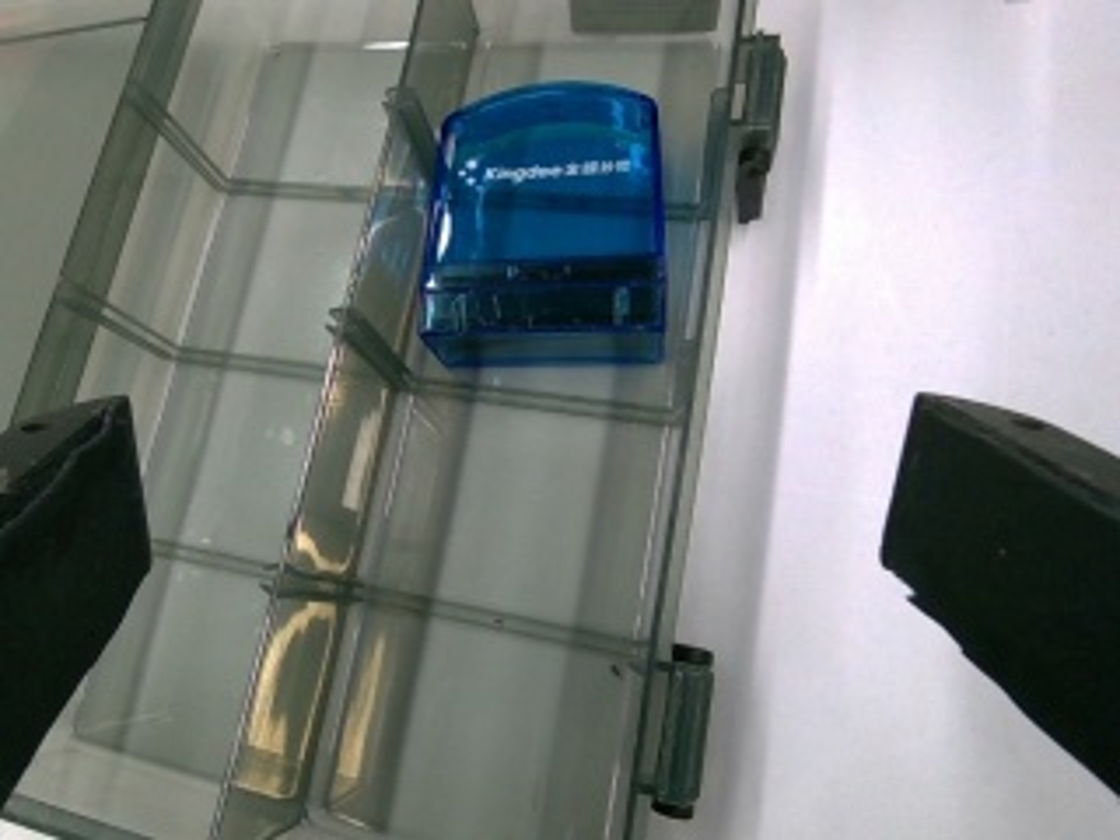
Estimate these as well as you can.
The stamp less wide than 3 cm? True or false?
False.
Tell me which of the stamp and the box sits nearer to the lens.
stamp
